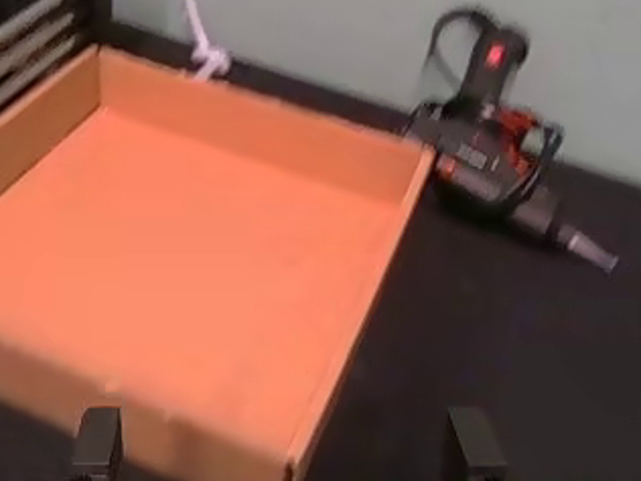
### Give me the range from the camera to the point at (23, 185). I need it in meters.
0.398

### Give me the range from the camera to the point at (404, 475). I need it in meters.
0.310

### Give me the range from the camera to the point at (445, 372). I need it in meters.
0.351

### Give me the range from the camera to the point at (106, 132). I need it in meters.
0.443

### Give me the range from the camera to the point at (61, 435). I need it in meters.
0.300

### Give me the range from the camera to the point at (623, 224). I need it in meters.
0.447

